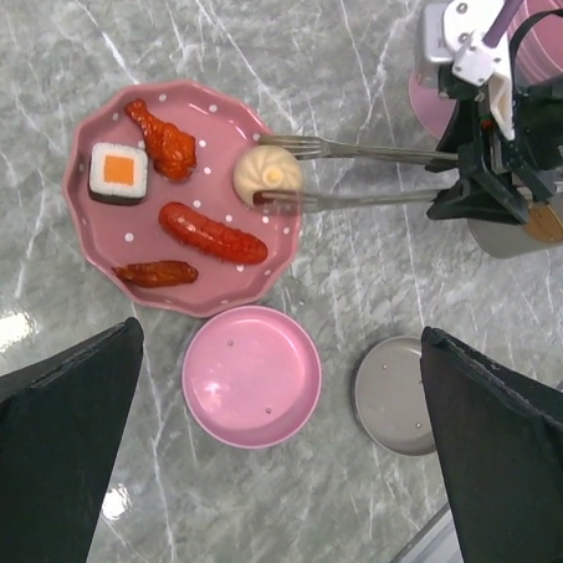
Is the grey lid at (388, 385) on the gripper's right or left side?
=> It's right for the grey lid at (388, 385).
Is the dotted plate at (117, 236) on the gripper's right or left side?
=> It's left for the dotted plate at (117, 236).
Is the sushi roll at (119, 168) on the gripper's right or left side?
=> It's left for the sushi roll at (119, 168).
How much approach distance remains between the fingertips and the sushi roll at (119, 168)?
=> Around 0.210 m to go.
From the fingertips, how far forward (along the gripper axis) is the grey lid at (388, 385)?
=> Around 0.140 m to go.
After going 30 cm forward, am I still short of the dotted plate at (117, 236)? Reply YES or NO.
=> NO.
